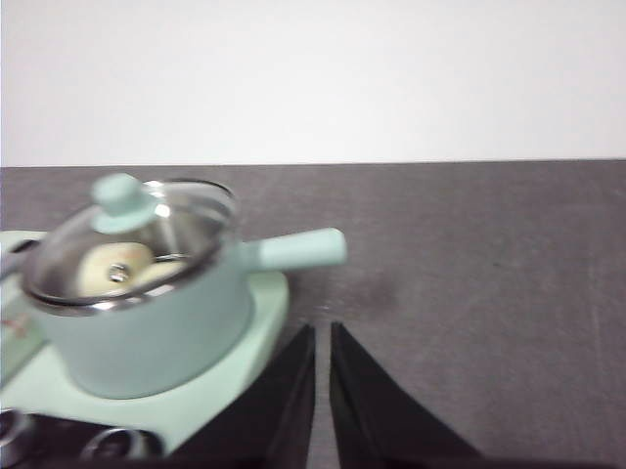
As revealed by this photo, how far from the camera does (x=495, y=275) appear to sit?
1.556 feet

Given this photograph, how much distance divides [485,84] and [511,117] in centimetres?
6.6

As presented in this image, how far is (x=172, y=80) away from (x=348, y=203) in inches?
15.35

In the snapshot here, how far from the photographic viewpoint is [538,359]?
1.231ft

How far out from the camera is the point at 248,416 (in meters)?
0.077

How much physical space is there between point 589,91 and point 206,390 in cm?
64.8

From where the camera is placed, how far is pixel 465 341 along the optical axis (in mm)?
401

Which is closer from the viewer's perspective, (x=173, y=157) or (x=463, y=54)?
(x=463, y=54)

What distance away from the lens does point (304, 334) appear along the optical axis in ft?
0.366

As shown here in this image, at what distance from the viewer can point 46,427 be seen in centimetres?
29.7

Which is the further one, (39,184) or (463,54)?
(39,184)

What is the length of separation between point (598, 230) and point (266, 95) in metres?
0.525

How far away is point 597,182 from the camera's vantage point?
62.0 cm

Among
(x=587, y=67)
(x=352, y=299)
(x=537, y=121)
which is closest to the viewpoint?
(x=352, y=299)

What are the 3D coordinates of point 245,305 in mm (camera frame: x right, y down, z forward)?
(-61, 58, 355)

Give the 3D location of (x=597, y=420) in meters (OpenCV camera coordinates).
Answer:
(0.202, 0.138, 0.323)

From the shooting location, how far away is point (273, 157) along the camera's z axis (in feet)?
2.609
